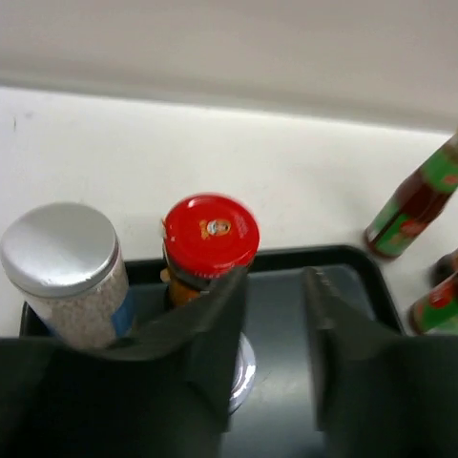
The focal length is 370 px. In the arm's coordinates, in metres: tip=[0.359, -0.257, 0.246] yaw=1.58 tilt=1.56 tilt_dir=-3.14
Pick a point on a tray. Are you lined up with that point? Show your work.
Tray: pixel (274, 425)
Going straight down, the gripper lands at: (202, 408)
Offset right in the image: about 0.063 m
Offset up in the image: about -0.010 m
Image right, in the arm's axes = (cos(yaw), sin(yaw)) = (cos(1.58), sin(1.58)) = (-0.009, 1.000)
Image up, in the arm's axes = (-sin(yaw), cos(yaw)) = (-1.000, -0.009)
Move = offset right * image right + offset up * image up = 0.063 * (-0.009, 1.000) + (-0.010) * (-1.000, -0.009) = (0.009, 0.063) m
Goal = tip + move = (0.359, -0.257) + (0.009, 0.063) = (0.368, -0.194) m
Distance to move = sqrt(0.009^2 + 0.063^2) = 0.064 m
Lined up (within 0.02 m)? 0.064 >= 0.02, so no
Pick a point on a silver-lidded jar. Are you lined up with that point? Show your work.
Silver-lidded jar: pixel (59, 252)
Going straight down, the gripper lands at: (202, 408)
Offset right in the image: about -0.103 m
Offset up in the image: about 0.038 m
Image right, in the arm's axes = (cos(yaw), sin(yaw)) = (cos(1.58), sin(1.58)) = (-0.009, 1.000)
Image up, in the arm's axes = (-sin(yaw), cos(yaw)) = (-1.000, -0.009)
Move = offset right * image right + offset up * image up = -0.103 * (-0.009, 1.000) + 0.038 * (-1.000, -0.009) = (-0.037, -0.103) m
Goal = tip + move = (0.359, -0.257) + (-0.037, -0.103) = (0.322, -0.360) m
Distance to move = sqrt((-0.037)^2 + (-0.103)^2) = 0.109 m
Lined up (within 0.02 m)? 0.109 >= 0.02, so no
